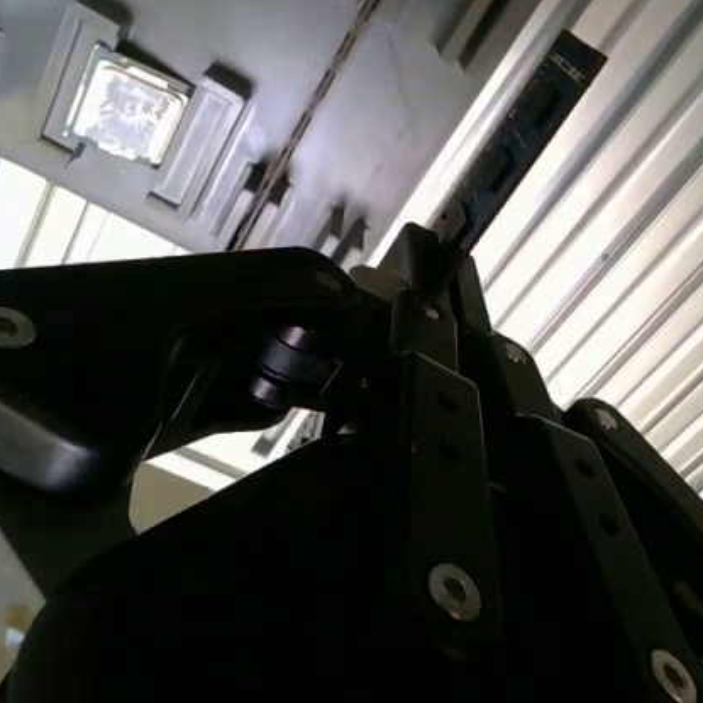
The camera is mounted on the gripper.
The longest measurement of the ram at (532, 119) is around 2 inches.
